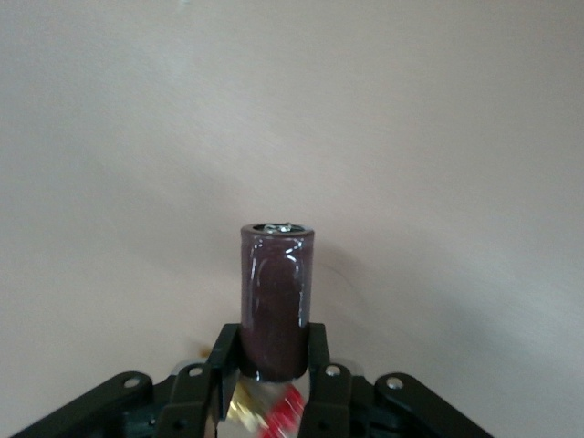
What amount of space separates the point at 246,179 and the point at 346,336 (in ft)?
0.400

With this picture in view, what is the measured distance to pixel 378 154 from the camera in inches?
8.83

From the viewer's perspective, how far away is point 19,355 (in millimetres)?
244

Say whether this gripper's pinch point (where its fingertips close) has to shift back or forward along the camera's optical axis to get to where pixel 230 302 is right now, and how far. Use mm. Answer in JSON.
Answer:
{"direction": "forward", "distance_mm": 71}

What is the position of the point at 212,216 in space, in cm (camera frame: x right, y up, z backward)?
(-5.4, 0.4, -23.1)

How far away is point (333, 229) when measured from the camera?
0.751 ft

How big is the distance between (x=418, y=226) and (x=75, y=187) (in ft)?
0.745

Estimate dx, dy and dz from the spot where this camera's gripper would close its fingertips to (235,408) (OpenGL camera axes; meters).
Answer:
(-0.026, -0.052, -0.052)

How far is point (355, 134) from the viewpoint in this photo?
0.224 metres

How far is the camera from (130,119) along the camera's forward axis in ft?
0.751

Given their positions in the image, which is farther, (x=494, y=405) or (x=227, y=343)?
(x=494, y=405)

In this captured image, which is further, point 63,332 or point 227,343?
point 63,332

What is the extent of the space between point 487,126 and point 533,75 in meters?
0.041

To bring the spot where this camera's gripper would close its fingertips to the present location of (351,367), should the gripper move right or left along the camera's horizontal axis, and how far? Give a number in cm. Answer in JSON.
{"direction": "right", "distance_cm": 4.7}

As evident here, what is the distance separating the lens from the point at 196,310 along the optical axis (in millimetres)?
236

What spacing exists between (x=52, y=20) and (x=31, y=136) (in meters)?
0.076

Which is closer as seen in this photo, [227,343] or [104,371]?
[227,343]

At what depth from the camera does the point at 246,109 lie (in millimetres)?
226

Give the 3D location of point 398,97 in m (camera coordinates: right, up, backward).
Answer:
(0.065, 0.079, -0.221)

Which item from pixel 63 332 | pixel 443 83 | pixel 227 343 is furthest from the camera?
pixel 63 332

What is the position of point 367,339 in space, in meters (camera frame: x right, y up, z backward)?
(0.048, -0.077, -0.233)

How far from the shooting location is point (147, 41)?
0.225 metres

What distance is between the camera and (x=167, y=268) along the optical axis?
0.771ft

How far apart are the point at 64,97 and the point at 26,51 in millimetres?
37

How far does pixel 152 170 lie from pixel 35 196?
0.083 meters

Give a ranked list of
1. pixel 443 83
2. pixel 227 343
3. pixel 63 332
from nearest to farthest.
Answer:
1. pixel 227 343
2. pixel 443 83
3. pixel 63 332

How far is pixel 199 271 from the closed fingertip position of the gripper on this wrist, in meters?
0.093
